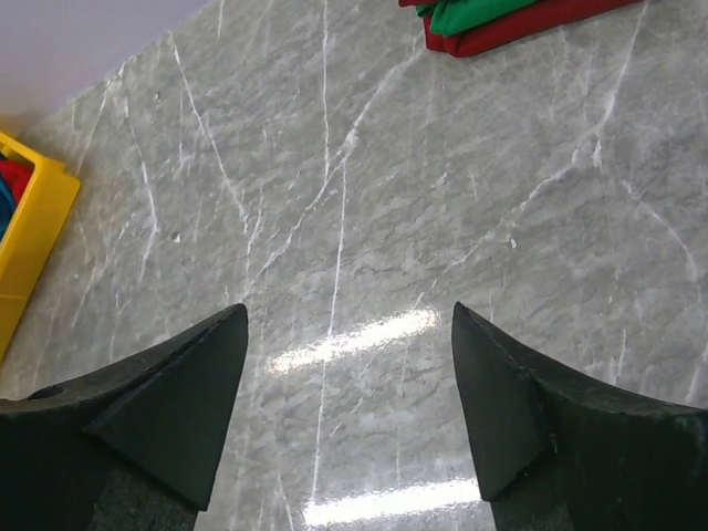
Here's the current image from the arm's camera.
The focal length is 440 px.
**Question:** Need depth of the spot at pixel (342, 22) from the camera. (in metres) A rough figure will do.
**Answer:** 0.45 metres

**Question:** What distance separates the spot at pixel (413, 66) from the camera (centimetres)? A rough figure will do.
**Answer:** 41 centimetres

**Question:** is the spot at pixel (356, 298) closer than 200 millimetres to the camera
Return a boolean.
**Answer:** False

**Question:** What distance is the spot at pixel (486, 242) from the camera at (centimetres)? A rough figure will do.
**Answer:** 36 centimetres

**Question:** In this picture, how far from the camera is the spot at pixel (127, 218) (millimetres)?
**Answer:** 538 millimetres

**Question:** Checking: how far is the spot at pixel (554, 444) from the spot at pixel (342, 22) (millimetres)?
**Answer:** 480 millimetres

